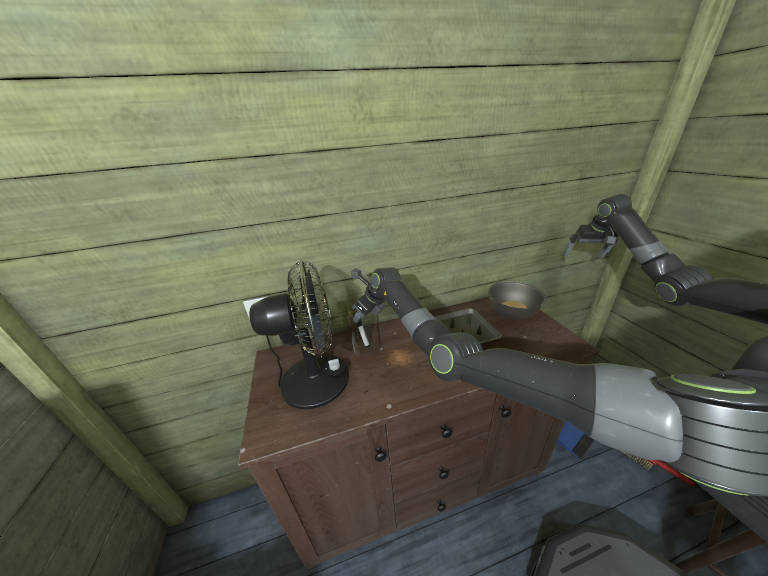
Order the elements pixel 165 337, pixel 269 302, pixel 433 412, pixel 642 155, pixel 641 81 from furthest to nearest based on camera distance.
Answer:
1. pixel 642 155
2. pixel 641 81
3. pixel 165 337
4. pixel 433 412
5. pixel 269 302

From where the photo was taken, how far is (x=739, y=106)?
2.955 ft

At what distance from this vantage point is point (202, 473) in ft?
4.00

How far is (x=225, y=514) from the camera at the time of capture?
4.116ft

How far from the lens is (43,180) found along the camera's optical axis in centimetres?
64.2

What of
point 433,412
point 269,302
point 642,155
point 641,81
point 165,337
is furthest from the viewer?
point 642,155

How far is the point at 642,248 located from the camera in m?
0.80

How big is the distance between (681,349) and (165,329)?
6.577 ft

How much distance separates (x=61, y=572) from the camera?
0.78m

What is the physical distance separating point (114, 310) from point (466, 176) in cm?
117.4

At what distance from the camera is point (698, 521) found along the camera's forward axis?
3.673 feet

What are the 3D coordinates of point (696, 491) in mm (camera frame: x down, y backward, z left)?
(894, -1207, -1372)

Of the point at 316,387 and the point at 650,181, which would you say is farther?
the point at 650,181

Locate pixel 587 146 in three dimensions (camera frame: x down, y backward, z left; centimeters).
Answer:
(-52.5, -102.0, -75.4)

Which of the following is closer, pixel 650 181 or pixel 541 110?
pixel 541 110

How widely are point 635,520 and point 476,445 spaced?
83.9 centimetres

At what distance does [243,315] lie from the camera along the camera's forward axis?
935 mm

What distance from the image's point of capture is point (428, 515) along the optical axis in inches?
44.00

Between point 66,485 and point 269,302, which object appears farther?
point 66,485

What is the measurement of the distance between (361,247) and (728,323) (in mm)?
1392

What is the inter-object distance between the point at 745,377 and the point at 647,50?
1.17 meters

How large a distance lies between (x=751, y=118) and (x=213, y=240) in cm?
172.6

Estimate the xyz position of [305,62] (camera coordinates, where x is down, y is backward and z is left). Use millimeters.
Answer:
(-557, -680, 194)
